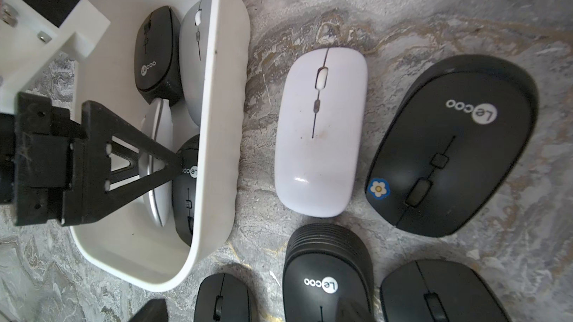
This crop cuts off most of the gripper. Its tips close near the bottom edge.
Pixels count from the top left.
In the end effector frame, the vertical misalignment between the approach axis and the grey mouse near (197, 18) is 11.1 centimeters up.
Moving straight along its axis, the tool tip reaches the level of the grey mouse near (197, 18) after 18.1 centimeters.
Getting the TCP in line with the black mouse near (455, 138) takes 10.3 centimeters to the right and 5.0 centimeters up.
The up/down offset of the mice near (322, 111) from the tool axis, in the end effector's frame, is 5.4 centimeters up.
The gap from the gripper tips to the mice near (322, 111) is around 11.9 centimeters.
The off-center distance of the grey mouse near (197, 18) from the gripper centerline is 5.1 centimeters to the left.
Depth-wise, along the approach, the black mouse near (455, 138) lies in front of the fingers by 5.5 centimeters.
